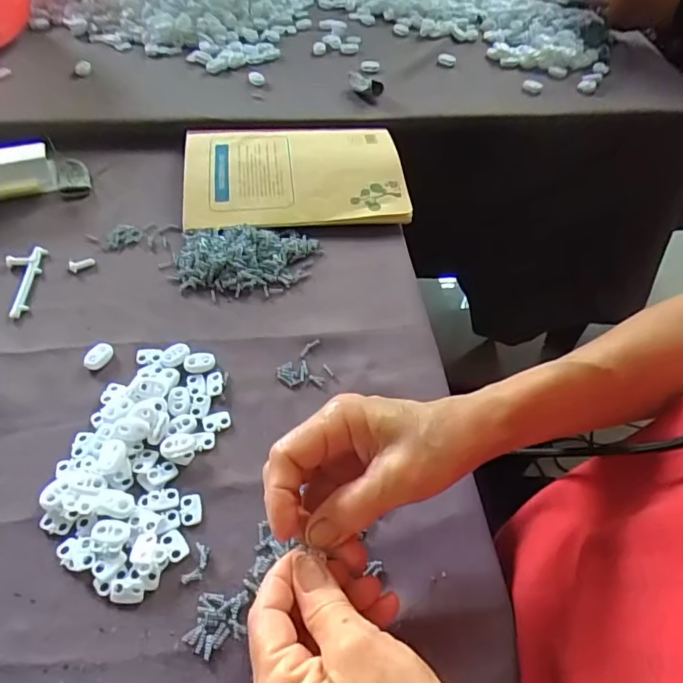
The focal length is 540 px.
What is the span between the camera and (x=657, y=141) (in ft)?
2.04

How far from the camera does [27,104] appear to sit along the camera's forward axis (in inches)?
22.65

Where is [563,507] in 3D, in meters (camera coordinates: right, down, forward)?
(0.141, 0.105, 0.341)

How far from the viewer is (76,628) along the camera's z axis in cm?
29.3

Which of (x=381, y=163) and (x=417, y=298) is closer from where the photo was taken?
(x=417, y=298)

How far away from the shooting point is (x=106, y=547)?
1.026 ft

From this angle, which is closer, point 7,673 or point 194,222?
point 7,673

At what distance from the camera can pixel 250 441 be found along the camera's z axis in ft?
1.20

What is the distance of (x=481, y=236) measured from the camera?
67.5 cm

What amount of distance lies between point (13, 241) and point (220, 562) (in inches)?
13.45

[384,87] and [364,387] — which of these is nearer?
[364,387]

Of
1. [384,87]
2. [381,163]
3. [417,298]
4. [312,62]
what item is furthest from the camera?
[312,62]

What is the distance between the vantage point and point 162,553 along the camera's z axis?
12.26 inches

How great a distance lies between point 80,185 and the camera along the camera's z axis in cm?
50.8

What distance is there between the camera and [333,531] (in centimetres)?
26.3

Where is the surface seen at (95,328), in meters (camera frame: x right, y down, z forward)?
(-0.192, -0.010, 0.417)

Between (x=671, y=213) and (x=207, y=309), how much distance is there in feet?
2.00

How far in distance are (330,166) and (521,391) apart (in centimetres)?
32.9

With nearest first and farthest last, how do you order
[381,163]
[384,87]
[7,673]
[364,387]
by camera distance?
[7,673], [364,387], [381,163], [384,87]

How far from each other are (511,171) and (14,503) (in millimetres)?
576

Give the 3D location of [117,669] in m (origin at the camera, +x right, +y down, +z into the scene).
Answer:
(-0.118, 0.173, 0.282)

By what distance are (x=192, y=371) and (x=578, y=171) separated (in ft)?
1.66

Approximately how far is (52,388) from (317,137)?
35.3 centimetres
